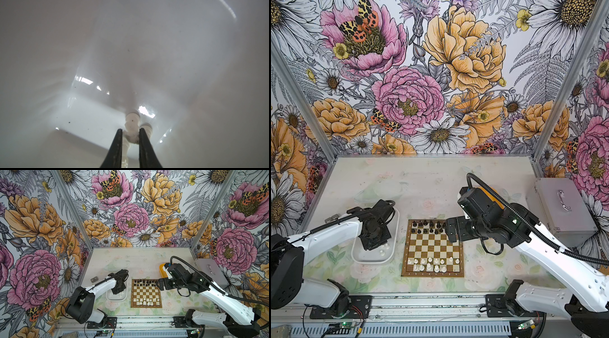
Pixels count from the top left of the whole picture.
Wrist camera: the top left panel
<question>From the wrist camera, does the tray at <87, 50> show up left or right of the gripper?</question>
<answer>left</answer>
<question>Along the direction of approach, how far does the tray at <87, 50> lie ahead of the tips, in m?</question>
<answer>approximately 0.035 metres</answer>
